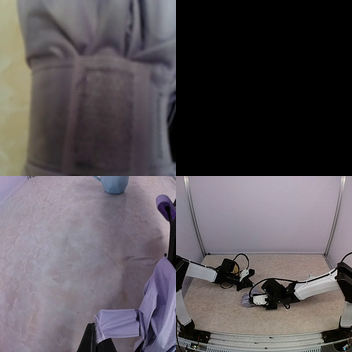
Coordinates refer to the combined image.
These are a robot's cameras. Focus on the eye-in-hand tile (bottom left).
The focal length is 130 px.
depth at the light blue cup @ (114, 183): 28 centimetres.
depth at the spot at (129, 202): 29 centimetres.
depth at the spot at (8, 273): 21 centimetres.
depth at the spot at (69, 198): 33 centimetres.
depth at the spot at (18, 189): 46 centimetres.
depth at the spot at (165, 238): 22 centimetres.
